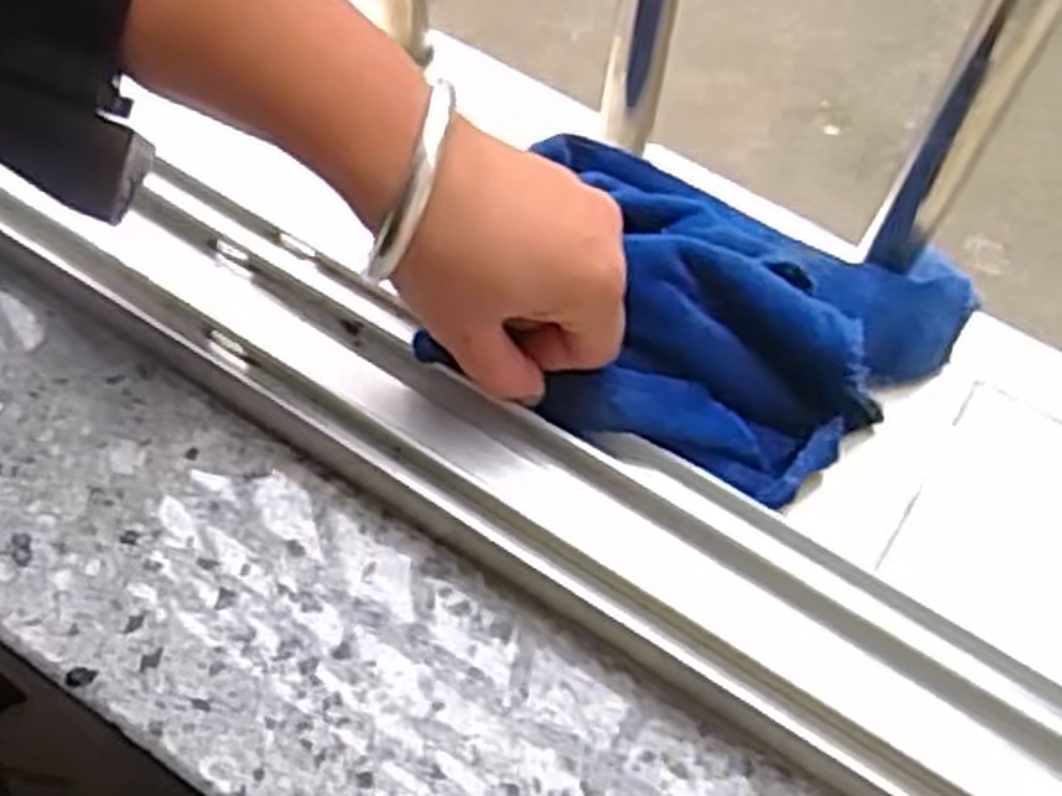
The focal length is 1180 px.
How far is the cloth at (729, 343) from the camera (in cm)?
42.7
